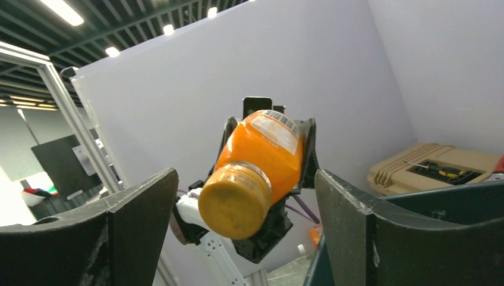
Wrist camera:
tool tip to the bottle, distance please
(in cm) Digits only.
0.6

